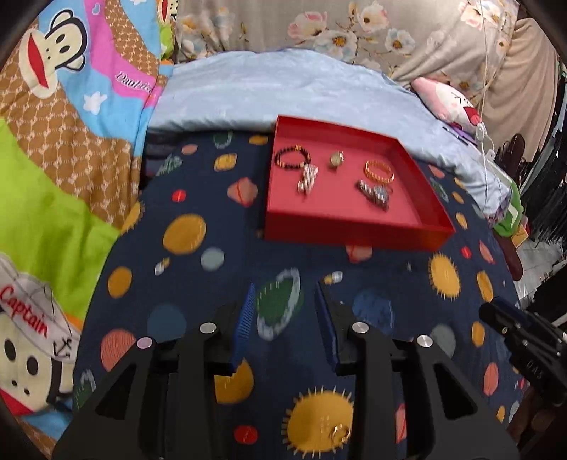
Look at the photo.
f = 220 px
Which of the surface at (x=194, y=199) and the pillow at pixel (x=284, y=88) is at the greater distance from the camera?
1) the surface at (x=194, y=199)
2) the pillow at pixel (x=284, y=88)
2
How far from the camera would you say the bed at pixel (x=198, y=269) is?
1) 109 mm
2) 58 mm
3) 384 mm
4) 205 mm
4
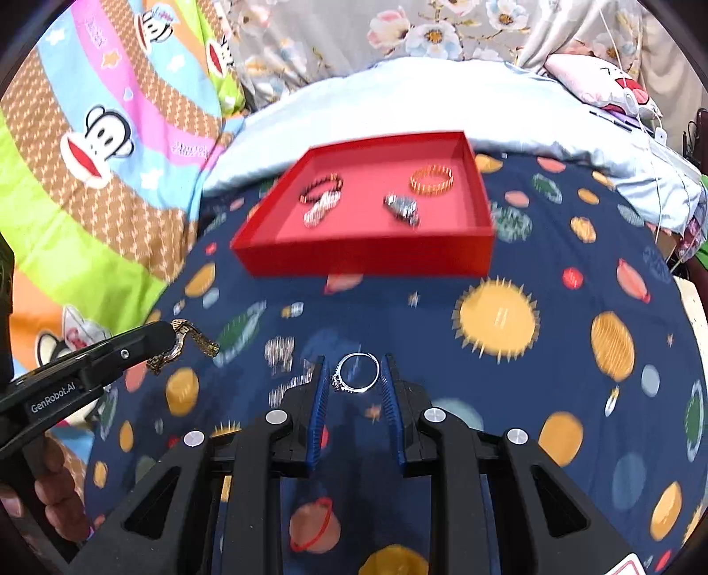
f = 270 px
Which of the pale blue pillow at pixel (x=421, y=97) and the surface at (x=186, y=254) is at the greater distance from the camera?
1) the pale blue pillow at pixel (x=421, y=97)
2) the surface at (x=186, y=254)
1
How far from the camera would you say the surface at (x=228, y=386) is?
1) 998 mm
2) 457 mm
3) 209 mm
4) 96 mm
3
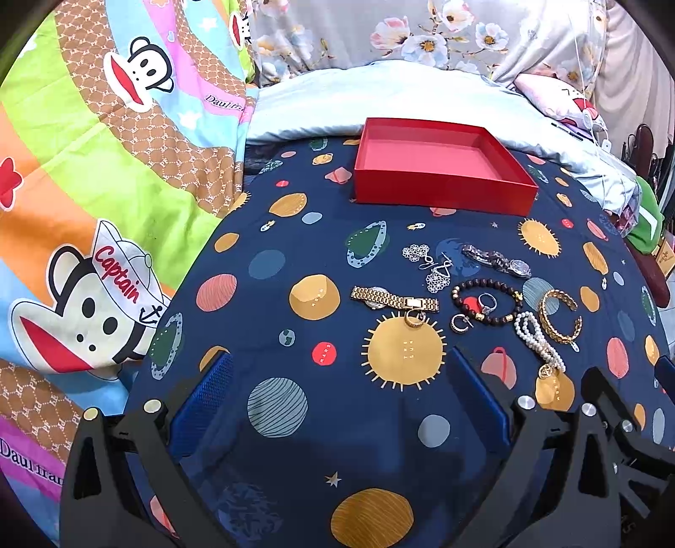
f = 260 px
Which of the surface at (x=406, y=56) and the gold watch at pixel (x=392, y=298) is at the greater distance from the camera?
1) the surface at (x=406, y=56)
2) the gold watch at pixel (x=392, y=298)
1
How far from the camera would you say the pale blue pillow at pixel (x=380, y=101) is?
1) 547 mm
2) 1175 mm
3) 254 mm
1
